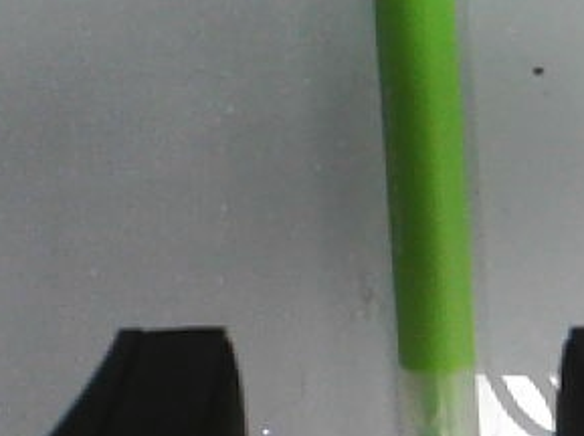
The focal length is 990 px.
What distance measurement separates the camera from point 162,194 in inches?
8.45

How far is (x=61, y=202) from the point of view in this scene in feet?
0.710

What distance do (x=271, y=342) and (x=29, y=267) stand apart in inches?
2.11

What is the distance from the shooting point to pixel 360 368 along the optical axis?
8.42 inches

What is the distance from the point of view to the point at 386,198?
0.211m

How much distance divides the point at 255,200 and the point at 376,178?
0.086 ft

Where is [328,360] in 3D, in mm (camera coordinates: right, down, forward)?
(8, 30, 214)

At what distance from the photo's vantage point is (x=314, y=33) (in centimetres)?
21.0

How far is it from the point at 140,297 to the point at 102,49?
5.3 centimetres

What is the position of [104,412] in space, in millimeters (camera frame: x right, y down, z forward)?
(-18, 19, 100)

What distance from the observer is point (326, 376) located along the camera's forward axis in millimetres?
215

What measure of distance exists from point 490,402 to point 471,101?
0.064 m

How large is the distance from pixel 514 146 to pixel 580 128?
1.5 centimetres

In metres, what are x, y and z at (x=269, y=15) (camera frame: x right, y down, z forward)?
(-0.005, -0.043, 0.210)

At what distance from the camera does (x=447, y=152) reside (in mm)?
203

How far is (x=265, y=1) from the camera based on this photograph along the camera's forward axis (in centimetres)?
21.0

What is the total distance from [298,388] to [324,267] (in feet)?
0.086

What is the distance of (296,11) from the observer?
0.210 metres
